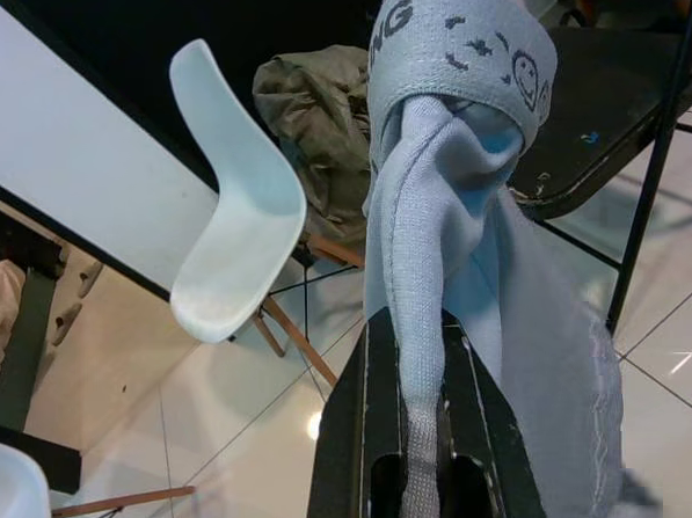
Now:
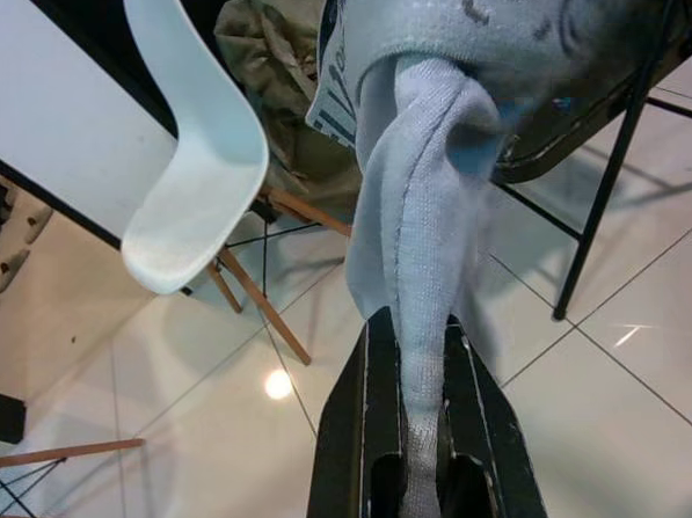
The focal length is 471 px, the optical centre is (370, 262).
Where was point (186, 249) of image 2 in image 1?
[231, 298]
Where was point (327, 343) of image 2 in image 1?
hidden
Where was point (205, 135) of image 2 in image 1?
[245, 188]
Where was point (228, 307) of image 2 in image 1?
[271, 352]
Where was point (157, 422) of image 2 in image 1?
[205, 469]
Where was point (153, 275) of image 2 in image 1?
[202, 324]
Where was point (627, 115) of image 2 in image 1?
[656, 144]
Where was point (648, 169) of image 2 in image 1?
[685, 193]
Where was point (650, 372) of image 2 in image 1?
out of view
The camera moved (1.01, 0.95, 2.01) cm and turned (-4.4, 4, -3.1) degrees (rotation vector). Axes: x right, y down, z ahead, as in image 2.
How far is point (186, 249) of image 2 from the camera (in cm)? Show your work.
In image 1: (231, 298)
Lens distortion: small
Without the rotation = (231, 298) rotated by (4.4, -4, 3.1) degrees = (194, 254)
Parallax in x = 194 - 186 = 8 px, too small to triangulate
Estimated depth ≈ 89.0 cm
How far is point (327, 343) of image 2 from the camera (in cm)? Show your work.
In image 1: hidden, so can't triangulate
Estimated depth ≈ 109.4 cm
